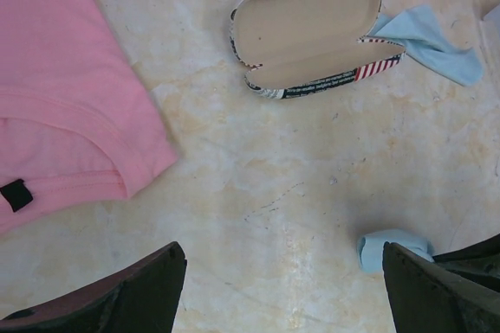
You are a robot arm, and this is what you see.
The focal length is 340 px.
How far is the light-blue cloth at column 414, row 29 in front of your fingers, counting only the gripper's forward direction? Around 29.2 cm forward.
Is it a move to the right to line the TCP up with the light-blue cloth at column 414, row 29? Yep
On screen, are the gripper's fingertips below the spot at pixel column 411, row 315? Nope.
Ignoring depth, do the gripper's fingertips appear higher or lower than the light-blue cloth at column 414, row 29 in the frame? In the frame, the gripper's fingertips appear lower than the light-blue cloth at column 414, row 29.
